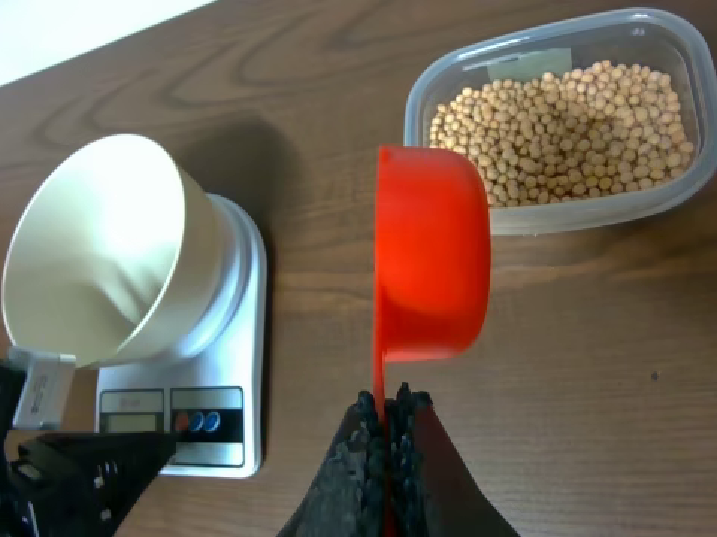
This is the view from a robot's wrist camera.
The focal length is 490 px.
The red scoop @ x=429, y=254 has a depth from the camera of 92 mm.
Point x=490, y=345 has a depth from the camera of 307 mm.
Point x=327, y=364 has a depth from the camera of 348 mm.
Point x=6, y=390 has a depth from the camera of 260 mm.
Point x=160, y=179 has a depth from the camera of 363 mm.
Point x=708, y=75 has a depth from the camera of 228 mm.
